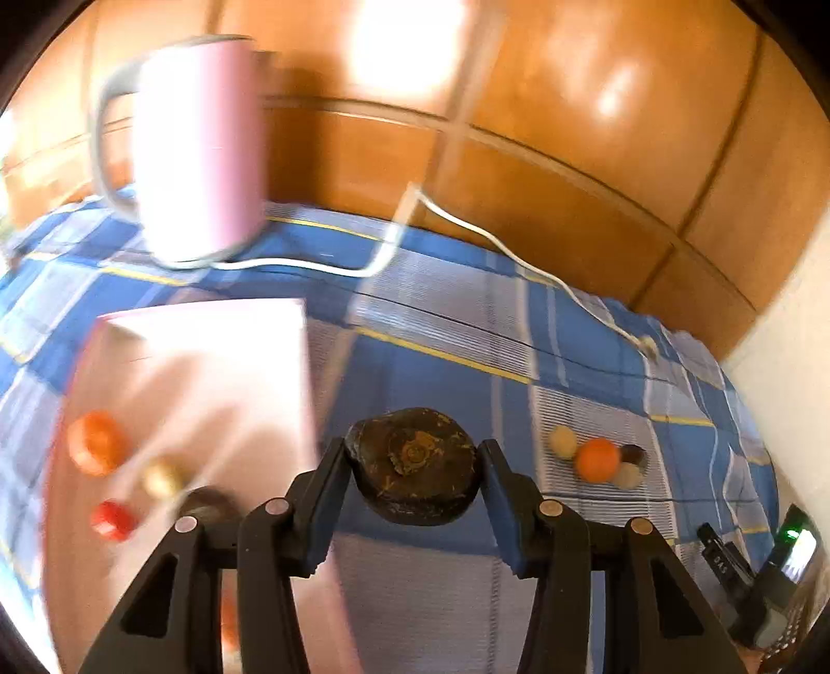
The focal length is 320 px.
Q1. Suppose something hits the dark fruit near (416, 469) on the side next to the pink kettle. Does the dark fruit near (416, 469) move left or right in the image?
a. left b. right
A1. b

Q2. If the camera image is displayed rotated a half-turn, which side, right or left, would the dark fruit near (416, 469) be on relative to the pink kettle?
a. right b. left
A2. b

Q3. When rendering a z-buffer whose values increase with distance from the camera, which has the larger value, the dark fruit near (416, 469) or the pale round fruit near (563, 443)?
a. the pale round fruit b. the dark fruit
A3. a

